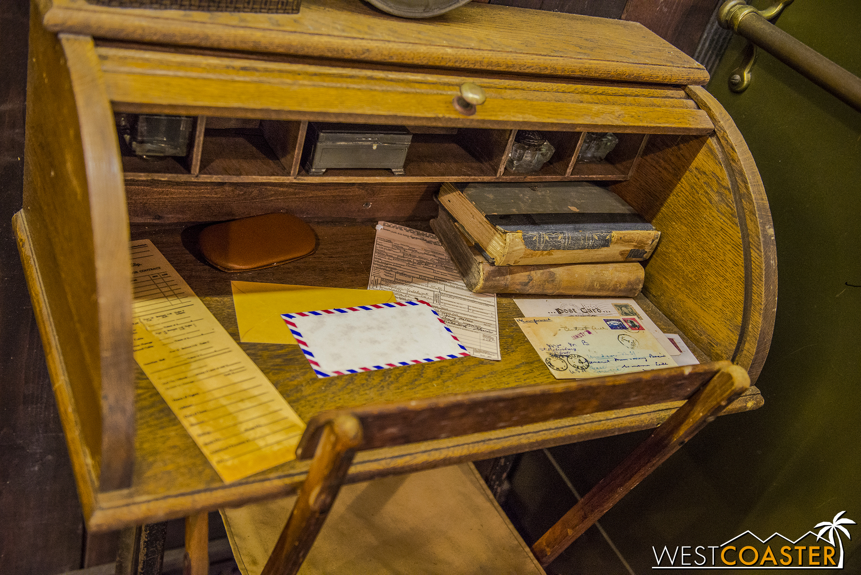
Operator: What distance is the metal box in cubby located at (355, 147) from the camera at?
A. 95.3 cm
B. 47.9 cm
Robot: A. 95.3 cm
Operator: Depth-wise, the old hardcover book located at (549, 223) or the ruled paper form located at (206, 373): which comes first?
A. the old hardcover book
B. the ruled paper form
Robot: B. the ruled paper form
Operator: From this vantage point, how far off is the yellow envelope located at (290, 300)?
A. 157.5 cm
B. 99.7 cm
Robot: B. 99.7 cm
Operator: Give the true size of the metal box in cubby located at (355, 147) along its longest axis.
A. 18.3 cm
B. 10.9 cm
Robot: B. 10.9 cm
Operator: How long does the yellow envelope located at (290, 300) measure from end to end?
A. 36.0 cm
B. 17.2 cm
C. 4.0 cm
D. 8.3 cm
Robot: B. 17.2 cm
